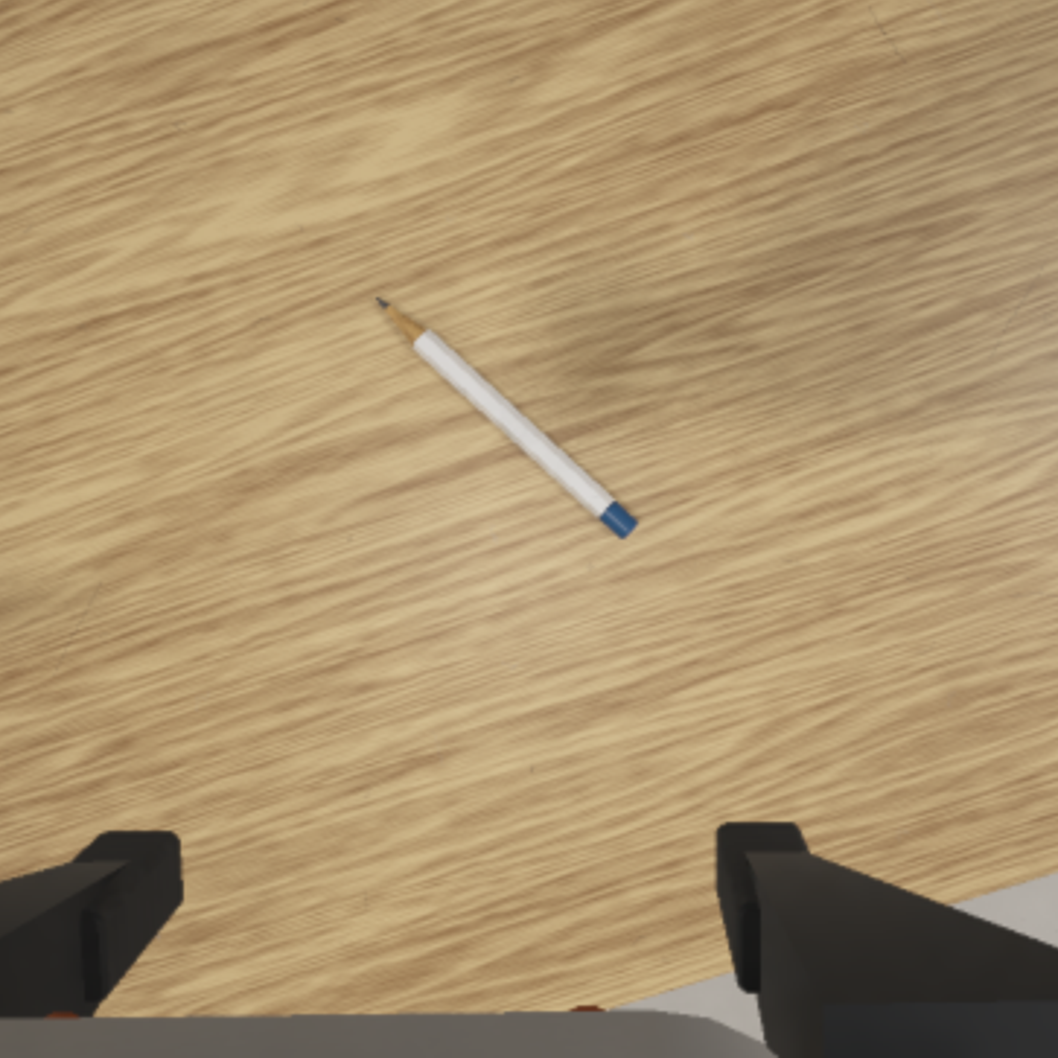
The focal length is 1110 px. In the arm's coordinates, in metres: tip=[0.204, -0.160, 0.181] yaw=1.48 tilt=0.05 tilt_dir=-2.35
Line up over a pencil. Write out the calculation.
Pencil: pixel (514, 424)
Going straight down, the gripper lands at: (579, 562)
Offset right in the picture ≈ -0.020 m
Offset up in the picture ≈ 0.048 m
Picture right, in the arm's axes = (cos(yaw), sin(yaw)) = (cos(1.48), sin(1.48)) = (0.091, 0.996)
Picture up, in the arm's axes = (-sin(yaw), cos(yaw)) = (-0.996, 0.091)
Move = offset right × picture right + offset up × picture up = -0.020 × (0.091, 0.996) + 0.048 × (-0.996, 0.091) = (-0.050, -0.016) m
Goal = tip + move = (0.204, -0.160) + (-0.050, -0.016) = (0.154, -0.176) m
Distance to move = √((-0.050)² + (-0.016)²) = 0.052 m
Already lined up (within 0.02 m)? 0.052 ≥ 0.02, so no
